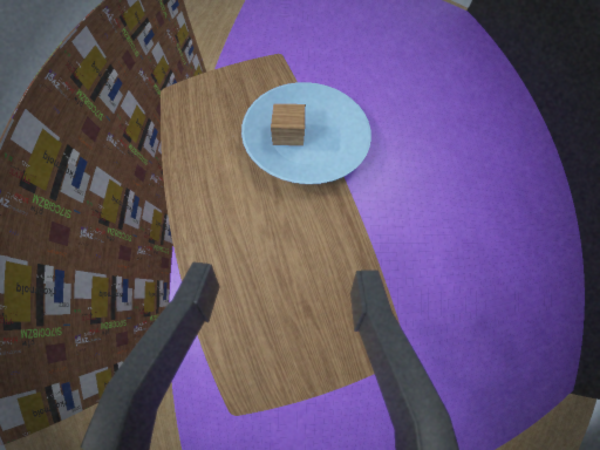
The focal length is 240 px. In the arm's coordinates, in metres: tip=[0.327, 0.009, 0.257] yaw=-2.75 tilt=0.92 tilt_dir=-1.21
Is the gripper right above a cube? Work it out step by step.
Cube: at (288, 124)
Spot straight below the gripper: (288, 283)
Offset right in the image ≈ -0.009 m
Offset up in the image ≈ 0.180 m
Image right, in the arm's axes = (cos(yaw), sin(yaw)) = (cos(-2.75), sin(-2.75)) = (-0.924, -0.382)
Image up, in the arm's axes = (-sin(yaw), cos(yaw)) = (0.382, -0.924)
Move = offset right × image right + offset up × image up = -0.009 × (-0.924, -0.382) + 0.180 × (0.382, -0.924) = (0.077, -0.163) m
Goal = tip + move = (0.327, 0.009) + (0.077, -0.163) = (0.404, -0.154) m
Distance to move = √(0.077² + (-0.163)²) = 0.180 m
Lined up (within 0.02 m)? 0.180 ≥ 0.02, so no
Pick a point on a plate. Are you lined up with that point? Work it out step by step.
Plate: at (325, 134)
Spot straight below the gripper: (288, 283)
Offset right in the image ≈ 0.039 m
Offset up in the image ≈ 0.200 m
Image right, in the arm's axes = (cos(yaw), sin(yaw)) = (cos(-2.75), sin(-2.75)) = (-0.924, -0.382)
Image up, in the arm's axes = (-sin(yaw), cos(yaw)) = (0.382, -0.924)
Move = offset right × image right + offset up × image up = 0.039 × (-0.924, -0.382) + 0.200 × (0.382, -0.924) = (0.040, -0.200) m
Goal = tip + move = (0.327, 0.009) + (0.040, -0.200) = (0.367, -0.191) m
Distance to move = √(0.040² + (-0.200)²) = 0.204 m
Lined up (within 0.02 m)? 0.204 ≥ 0.02, so no
